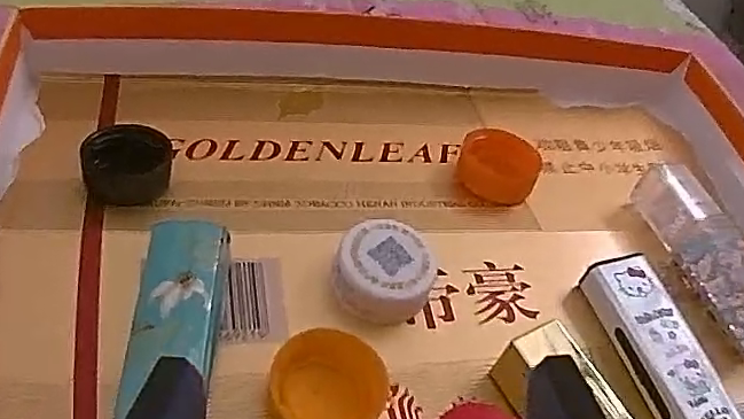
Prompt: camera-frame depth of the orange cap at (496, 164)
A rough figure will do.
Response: The depth is 10in.

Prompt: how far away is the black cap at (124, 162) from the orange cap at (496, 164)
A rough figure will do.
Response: About 5in, straight-line.

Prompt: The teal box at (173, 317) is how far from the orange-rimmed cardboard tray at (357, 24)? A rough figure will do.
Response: Roughly 6in.

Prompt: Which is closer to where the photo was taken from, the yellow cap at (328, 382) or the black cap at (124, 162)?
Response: The yellow cap, by the look of it.

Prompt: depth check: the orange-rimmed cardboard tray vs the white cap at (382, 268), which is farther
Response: The orange-rimmed cardboard tray sits farther back.

